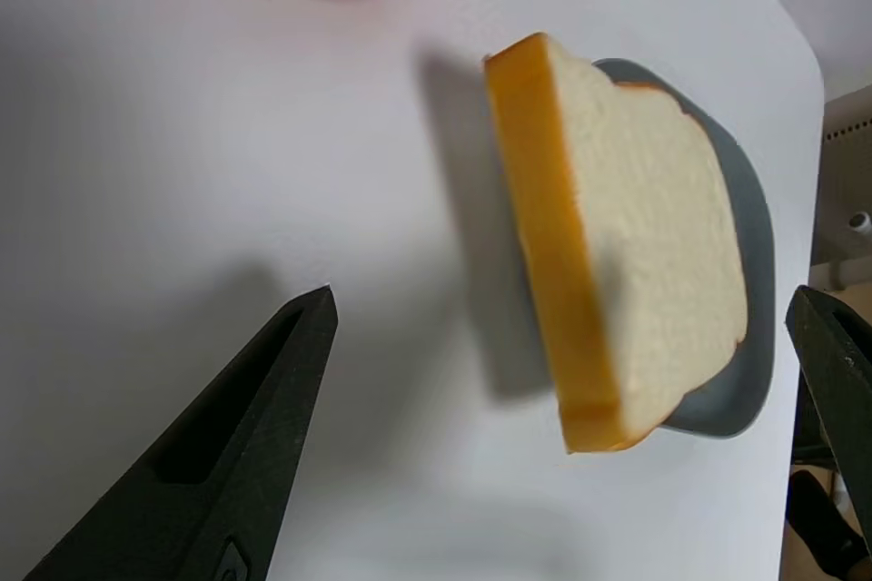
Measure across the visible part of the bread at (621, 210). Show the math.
True span ≈ 10.3 cm
Opposite edges: (588, 61), (668, 415)
Span in pixels = √((668 − 588)² + (415 − 61)²) = 363 px
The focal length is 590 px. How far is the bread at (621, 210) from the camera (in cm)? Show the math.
Distance = focal length × true span / span in pixels = 590 × 10.3 / 363 = 16.7 cm
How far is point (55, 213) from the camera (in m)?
0.126
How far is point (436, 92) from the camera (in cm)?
19.6
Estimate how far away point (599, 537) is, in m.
0.213
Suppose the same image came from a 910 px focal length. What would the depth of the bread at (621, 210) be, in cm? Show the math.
Distance = focal length × true span / span in pixels = 910 × 10.3 / 363 = 25.8 cm
